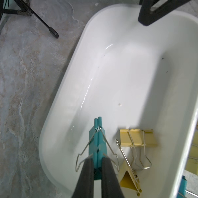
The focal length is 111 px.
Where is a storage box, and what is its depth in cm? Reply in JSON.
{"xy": [112, 68], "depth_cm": 21.2}
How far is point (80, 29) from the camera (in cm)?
25.0
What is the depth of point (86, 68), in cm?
20.5
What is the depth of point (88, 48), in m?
0.188
